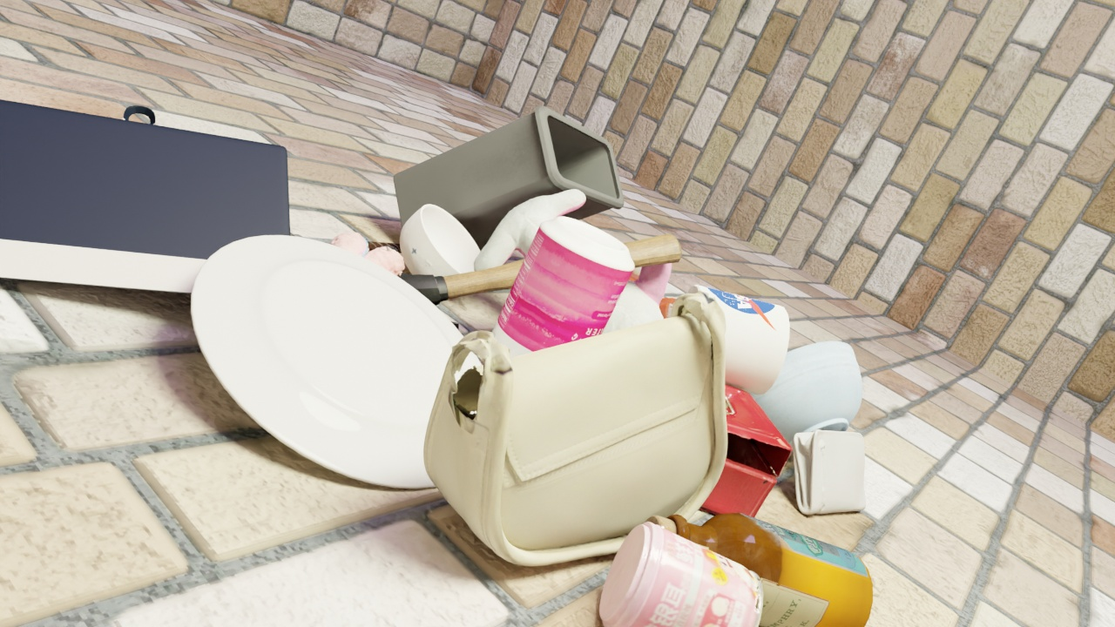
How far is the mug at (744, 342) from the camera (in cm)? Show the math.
Edge pixels: (742, 295), (742, 390)
Physical size parallel to the image plane ≈ 9.6 cm
Size in pixels = 390 − 295 = 95 px
Focal length ≈ 800 px
Depth = focal length × physical size ÷ size in pixels = 800 × 9.6 ÷ 95 = 80.8 cm
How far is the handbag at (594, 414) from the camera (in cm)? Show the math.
Edge pixels: (425, 431), (727, 429)
Physical size parallel to the image plane ≈ 20.2 cm
Size in pixels = √((727 − 425)² + (431 − 429)²) = 302 px
Depth = focal length × physical size ÷ size in pixels = 800 × 20.2 ÷ 302 = 53.5 cm
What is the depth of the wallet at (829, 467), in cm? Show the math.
Edge pixels: (829, 430), (829, 514)
Physical size parallel to the image plane ≈ 8.4 cm
Size in pixels = 514 − 430 = 84 px
Depth = focal length × physical size ÷ size in pixels = 800 × 8.4 ÷ 84 = 80.0 cm
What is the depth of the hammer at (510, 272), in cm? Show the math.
Edge pixels: (413, 287), (680, 248)
Physical size parallel to the image plane ≈ 26.7 cm
Size in pixels = √((680 − 413)² + (287 − 248)²) = 270 px
Depth = focal length × physical size ÷ size in pixels = 800 × 26.7 ÷ 270 = 79.1 cm
